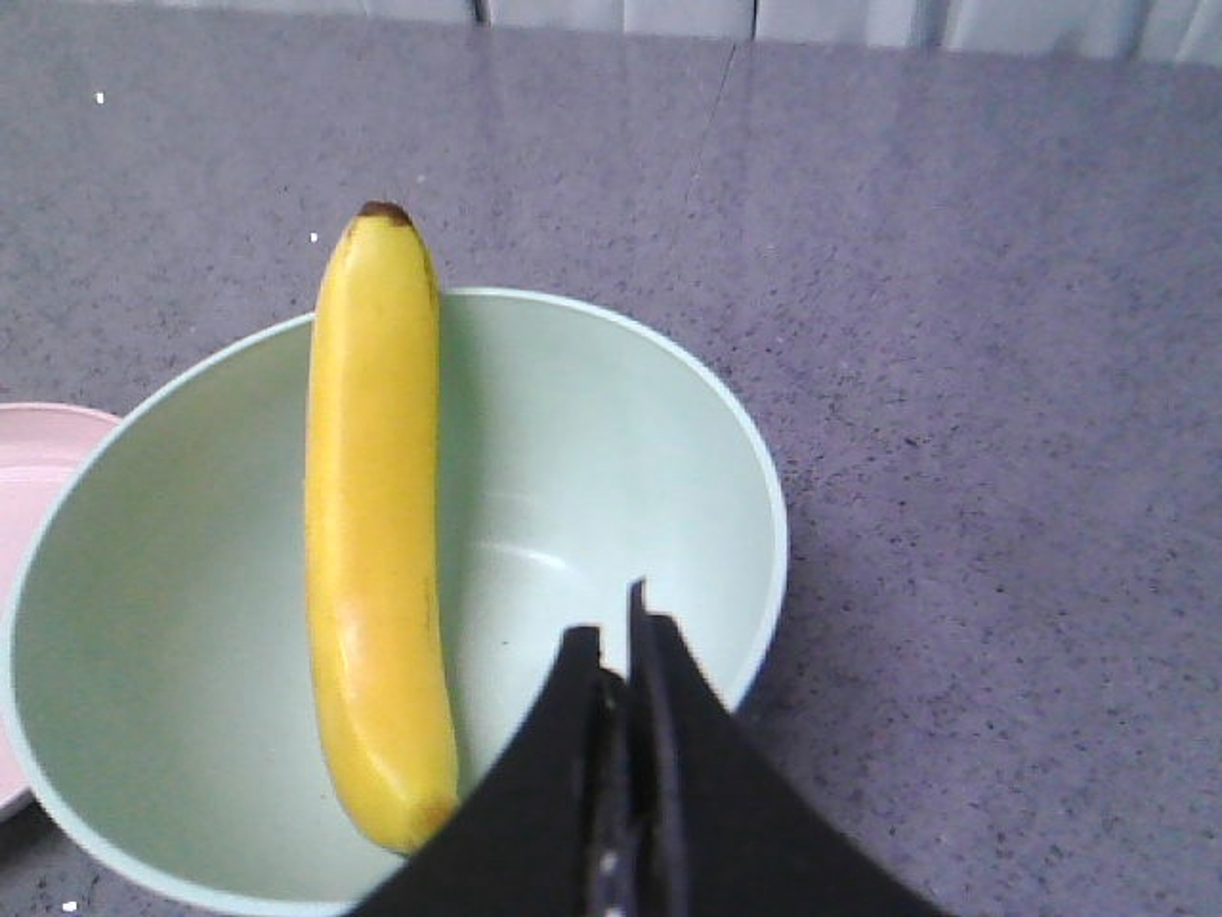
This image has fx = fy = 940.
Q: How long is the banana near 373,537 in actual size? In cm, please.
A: 18 centimeters
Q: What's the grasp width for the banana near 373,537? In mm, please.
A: 39 millimeters
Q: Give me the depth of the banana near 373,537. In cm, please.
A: 28 centimeters
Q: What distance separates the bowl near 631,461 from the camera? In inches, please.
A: 13 inches
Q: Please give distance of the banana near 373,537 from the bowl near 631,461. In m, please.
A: 0.09 meters
